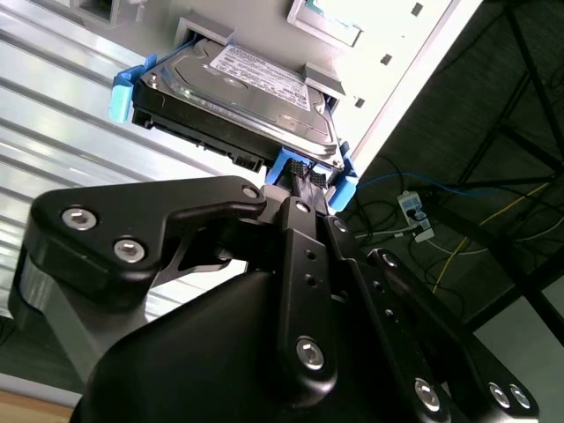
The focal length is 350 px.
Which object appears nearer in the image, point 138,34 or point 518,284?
point 138,34

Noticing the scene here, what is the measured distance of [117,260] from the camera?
6.7 centimetres

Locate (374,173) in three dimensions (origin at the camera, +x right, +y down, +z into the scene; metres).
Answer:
(0.335, -0.131, 1.237)

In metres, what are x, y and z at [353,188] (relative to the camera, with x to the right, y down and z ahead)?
(0.033, -0.010, 0.160)

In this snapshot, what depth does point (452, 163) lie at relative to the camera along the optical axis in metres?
1.207

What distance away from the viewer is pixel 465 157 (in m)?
1.192

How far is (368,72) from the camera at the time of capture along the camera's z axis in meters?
0.286

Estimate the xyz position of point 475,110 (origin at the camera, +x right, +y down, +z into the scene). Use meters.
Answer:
(0.623, -0.317, 1.103)

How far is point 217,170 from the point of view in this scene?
13.44 inches

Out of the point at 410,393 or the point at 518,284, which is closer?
the point at 410,393

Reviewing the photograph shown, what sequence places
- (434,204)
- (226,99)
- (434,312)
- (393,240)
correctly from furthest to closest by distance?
1. (393,240)
2. (434,204)
3. (226,99)
4. (434,312)

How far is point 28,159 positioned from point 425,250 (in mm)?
1390

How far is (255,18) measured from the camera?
10.30 inches

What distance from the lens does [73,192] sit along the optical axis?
76 millimetres

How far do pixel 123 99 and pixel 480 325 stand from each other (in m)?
1.871

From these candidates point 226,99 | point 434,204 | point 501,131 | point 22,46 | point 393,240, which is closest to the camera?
point 226,99

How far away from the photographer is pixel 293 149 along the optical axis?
0.527 ft

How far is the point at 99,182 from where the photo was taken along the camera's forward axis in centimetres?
35.2

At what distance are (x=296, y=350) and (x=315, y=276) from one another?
0.026m

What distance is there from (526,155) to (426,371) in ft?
4.559

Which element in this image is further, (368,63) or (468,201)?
(468,201)

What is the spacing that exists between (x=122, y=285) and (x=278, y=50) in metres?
0.252

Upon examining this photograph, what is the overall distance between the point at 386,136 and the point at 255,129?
0.195 metres
